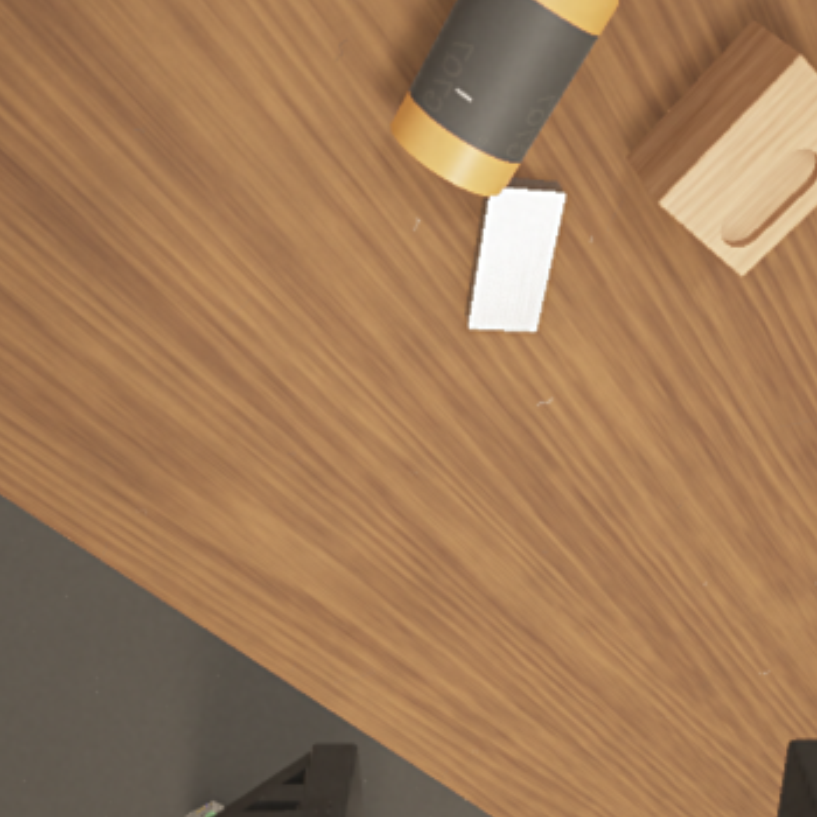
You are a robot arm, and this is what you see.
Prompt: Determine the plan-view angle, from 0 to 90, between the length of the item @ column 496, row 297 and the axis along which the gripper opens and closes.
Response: Approximately 80 deg.

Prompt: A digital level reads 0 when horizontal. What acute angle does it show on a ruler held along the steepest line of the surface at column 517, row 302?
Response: Approximately 0 deg.

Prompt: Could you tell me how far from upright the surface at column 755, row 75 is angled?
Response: Approximately 0 deg.

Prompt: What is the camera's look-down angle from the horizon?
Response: Approximately 53 deg.

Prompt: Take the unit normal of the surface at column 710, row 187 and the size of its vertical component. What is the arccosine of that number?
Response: Approximately 0 deg.

